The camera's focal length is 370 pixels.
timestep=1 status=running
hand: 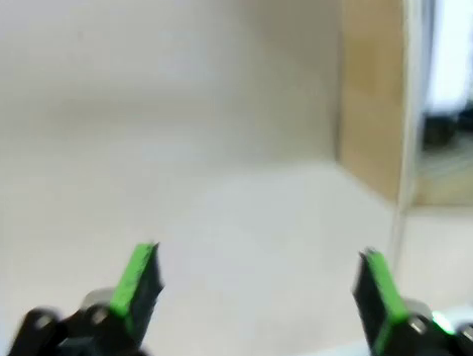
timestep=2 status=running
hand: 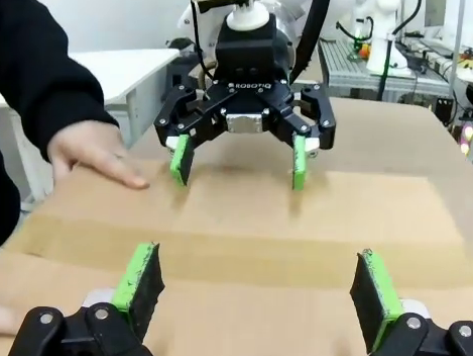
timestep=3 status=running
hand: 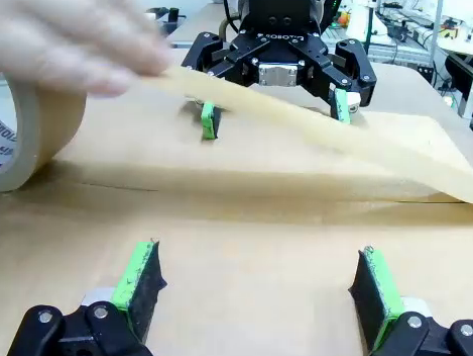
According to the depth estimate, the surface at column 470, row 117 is 1757 mm from the camera.
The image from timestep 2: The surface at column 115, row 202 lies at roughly 288 mm from the camera.
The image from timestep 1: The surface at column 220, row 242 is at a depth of 381 mm.
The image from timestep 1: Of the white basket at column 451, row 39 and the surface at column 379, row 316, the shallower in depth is the surface at column 379, row 316.
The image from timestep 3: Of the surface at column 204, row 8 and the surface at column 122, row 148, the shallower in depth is the surface at column 122, row 148.
